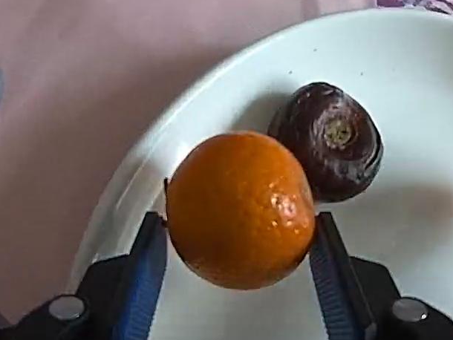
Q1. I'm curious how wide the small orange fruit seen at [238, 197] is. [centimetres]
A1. The small orange fruit seen at [238, 197]: about 3.5 centimetres.

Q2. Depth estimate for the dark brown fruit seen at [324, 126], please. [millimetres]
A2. I'd estimate 149 millimetres.

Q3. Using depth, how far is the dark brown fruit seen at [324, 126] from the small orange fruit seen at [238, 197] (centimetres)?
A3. Close to 5.8 centimetres.

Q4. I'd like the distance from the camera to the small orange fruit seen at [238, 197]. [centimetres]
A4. About 10.0 centimetres.

